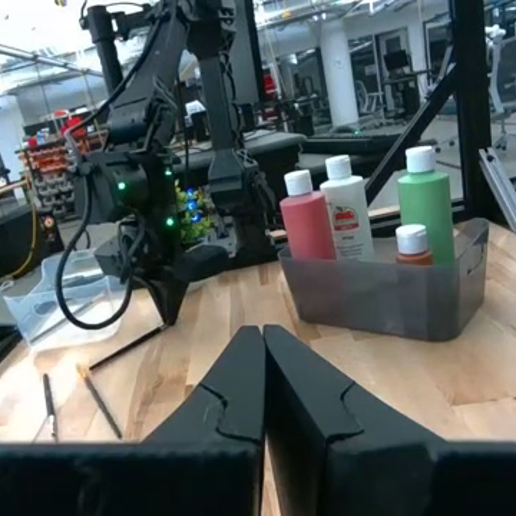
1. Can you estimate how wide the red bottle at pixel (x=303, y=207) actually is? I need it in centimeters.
4.8
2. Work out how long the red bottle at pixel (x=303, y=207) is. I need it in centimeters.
9.7
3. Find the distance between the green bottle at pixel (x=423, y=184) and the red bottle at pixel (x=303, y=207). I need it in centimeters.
12.1
